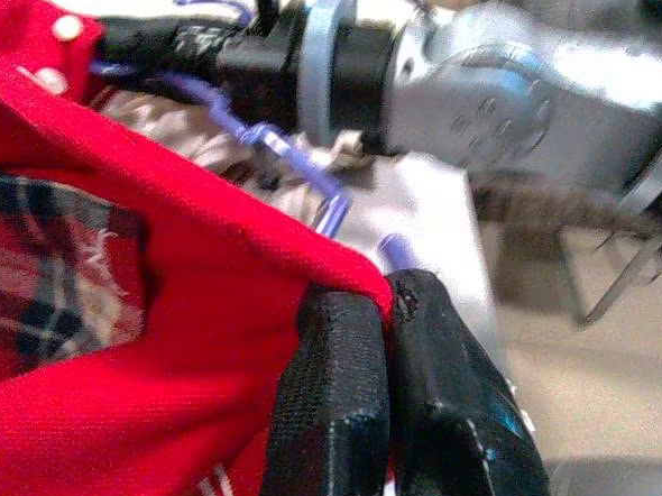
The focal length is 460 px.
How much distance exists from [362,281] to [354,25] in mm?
165

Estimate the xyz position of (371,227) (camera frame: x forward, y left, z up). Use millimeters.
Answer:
(326, -29, 15)

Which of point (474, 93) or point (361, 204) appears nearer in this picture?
point (474, 93)

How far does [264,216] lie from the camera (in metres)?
0.081

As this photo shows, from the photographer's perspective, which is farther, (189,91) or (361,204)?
(361,204)

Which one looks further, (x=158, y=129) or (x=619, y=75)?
(x=158, y=129)

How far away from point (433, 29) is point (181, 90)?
0.425 ft

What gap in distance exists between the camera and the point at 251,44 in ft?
0.684

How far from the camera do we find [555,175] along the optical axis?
201 mm

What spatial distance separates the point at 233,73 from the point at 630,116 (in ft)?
0.550

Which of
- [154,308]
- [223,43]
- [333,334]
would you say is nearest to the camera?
[333,334]

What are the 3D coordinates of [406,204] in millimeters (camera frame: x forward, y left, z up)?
(343, -57, 32)

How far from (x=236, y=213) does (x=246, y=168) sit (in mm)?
216

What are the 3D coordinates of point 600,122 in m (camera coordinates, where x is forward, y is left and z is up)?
(0.179, -0.108, 0.050)

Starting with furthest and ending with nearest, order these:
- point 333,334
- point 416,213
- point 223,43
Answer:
point 416,213, point 223,43, point 333,334

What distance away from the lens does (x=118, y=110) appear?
282mm

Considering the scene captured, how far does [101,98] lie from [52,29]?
40 millimetres

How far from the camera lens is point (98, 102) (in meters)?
0.259

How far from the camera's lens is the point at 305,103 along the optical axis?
204 mm

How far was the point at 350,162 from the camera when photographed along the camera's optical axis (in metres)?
0.355

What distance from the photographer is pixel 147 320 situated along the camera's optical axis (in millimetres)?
153

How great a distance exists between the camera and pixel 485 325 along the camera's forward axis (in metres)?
0.276

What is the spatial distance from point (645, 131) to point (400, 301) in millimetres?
160
